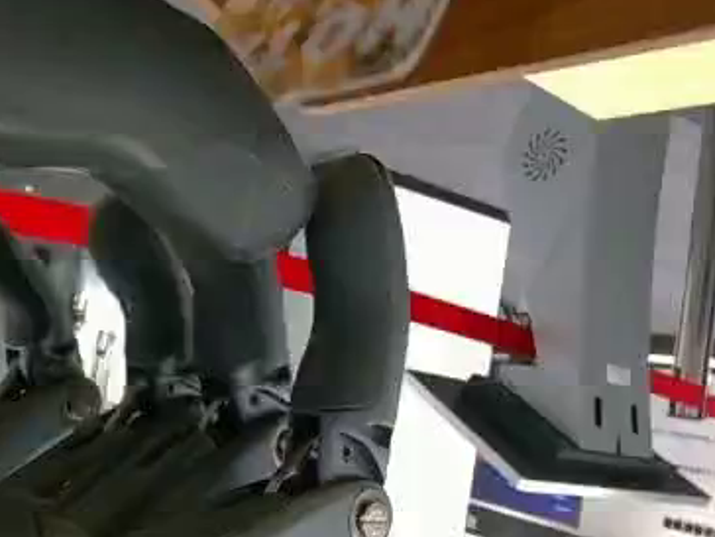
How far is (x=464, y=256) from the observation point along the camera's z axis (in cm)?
387.8

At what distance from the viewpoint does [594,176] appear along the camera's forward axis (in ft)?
4.53

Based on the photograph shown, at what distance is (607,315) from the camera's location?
1.38 m

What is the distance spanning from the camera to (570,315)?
135.3cm

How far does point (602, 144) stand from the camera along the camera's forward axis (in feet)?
4.57

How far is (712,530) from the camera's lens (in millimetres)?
7214
